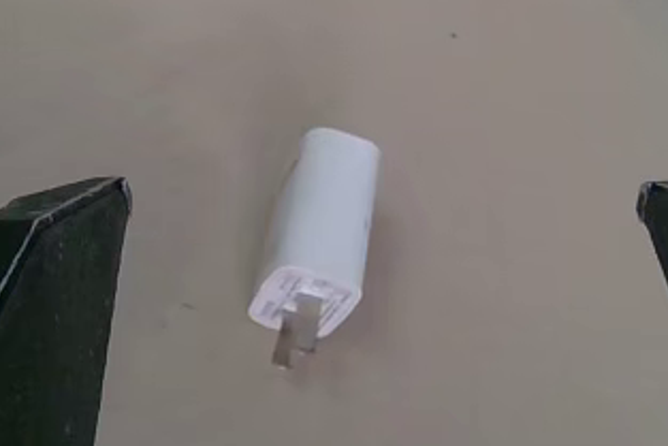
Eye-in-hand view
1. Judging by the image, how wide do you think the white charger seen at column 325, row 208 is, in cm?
Approximately 2.7 centimeters
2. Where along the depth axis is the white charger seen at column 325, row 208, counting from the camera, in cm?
Approximately 22.5 centimeters
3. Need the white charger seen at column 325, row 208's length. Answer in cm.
Approximately 6.6 centimeters
